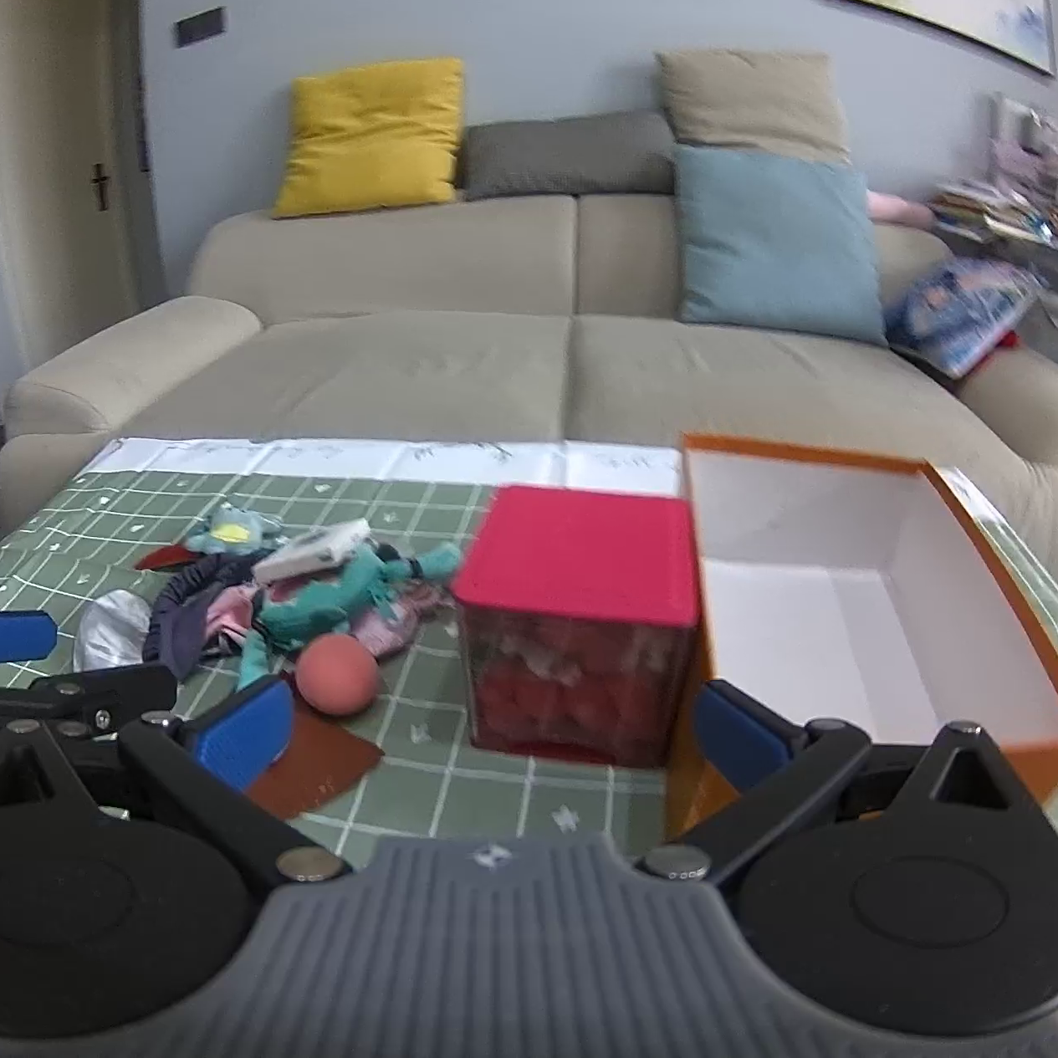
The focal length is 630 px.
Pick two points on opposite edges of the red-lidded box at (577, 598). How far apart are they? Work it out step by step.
Real size ≈ 15.5 cm
Opposite edges: (564, 760), (586, 491)
Apparent size = √((586 − 564)² + (760 − 491)²) = 270 px
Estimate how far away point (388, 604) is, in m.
0.414
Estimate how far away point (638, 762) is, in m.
0.334
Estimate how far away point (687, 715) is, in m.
0.282
